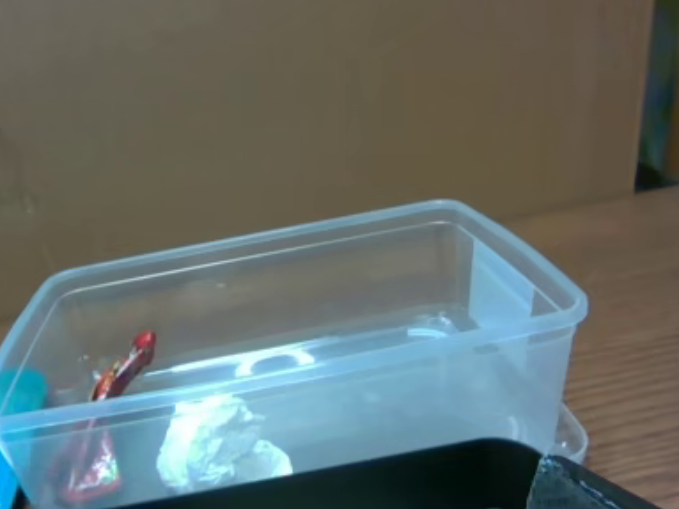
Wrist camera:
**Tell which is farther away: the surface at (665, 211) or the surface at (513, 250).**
surface at (665, 211)

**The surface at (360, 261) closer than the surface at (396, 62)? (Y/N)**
Y.

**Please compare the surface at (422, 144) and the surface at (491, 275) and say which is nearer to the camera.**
surface at (491, 275)

